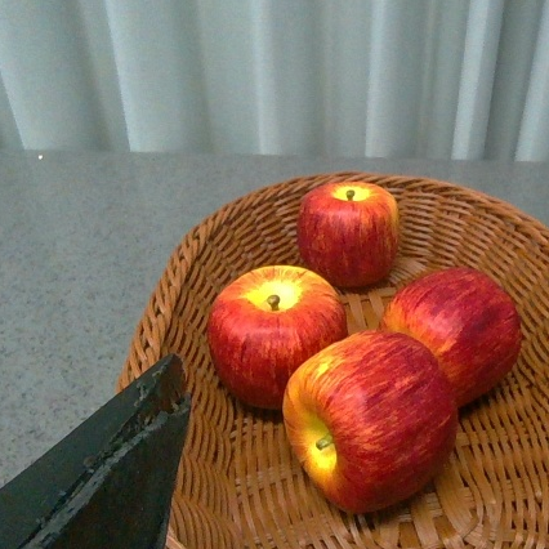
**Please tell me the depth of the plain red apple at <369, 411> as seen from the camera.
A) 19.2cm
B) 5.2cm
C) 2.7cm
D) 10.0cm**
A

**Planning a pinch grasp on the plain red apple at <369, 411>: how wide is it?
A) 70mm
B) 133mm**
A

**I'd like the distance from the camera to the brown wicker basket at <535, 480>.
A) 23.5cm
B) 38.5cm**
A

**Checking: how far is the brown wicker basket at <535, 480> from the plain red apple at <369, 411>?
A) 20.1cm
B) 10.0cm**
B

